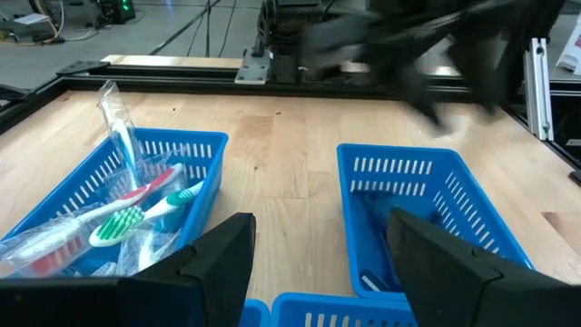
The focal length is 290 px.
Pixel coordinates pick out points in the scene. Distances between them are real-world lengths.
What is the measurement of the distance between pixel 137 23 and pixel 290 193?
4.732 metres

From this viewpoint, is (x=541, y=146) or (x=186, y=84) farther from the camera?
(x=186, y=84)

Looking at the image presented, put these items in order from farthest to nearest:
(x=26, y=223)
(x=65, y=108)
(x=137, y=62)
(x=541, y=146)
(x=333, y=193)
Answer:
(x=137, y=62)
(x=65, y=108)
(x=541, y=146)
(x=333, y=193)
(x=26, y=223)

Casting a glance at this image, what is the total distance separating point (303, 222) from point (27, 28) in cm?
442.4

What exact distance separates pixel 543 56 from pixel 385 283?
0.430 m

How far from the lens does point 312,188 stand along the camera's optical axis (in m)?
0.312

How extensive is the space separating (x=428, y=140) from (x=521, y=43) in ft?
0.716

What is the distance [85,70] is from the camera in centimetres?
49.7

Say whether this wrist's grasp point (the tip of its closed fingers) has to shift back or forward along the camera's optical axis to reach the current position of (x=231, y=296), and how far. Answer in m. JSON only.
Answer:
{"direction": "back", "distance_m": 0.032}

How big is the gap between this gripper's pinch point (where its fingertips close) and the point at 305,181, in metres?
0.212

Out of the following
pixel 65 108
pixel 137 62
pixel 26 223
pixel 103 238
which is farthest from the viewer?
pixel 137 62

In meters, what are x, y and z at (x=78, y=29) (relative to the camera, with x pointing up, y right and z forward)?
(1.697, -2.649, 3.593)

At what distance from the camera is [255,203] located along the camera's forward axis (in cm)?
29.3

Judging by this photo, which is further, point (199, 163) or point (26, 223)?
point (199, 163)

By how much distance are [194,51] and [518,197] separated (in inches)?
130.59

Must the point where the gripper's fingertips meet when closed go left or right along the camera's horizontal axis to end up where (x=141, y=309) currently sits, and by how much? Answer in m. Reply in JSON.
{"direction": "left", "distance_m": 0.031}

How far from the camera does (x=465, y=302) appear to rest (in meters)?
0.064

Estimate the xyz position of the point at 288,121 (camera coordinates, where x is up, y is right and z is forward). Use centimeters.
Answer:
(6.5, -0.7, 42.3)

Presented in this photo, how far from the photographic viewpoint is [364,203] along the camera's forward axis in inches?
11.26

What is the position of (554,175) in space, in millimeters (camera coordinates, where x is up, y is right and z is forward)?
(-10, 307, 341)

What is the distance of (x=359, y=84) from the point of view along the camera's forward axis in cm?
47.7

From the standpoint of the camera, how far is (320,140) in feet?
1.268

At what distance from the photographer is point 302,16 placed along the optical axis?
43.1 cm

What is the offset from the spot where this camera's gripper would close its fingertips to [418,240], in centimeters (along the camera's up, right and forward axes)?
(-0.2, 2.6, -2.6)

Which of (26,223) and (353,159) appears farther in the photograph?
(353,159)

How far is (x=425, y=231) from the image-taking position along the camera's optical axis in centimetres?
8.4

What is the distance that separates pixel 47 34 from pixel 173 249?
4435 mm
